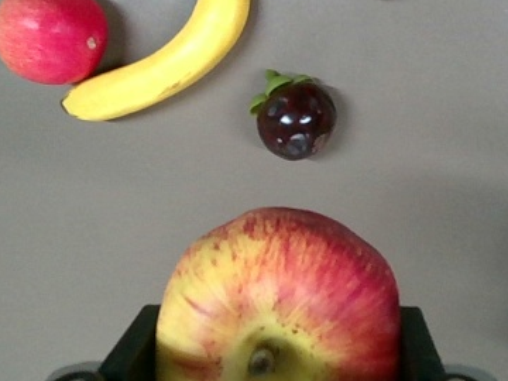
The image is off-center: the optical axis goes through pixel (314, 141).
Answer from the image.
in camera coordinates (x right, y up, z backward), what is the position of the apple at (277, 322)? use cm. [-0.9, -4.4, -13.4]
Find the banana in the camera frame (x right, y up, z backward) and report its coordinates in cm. [-14.9, 3.8, -41.9]
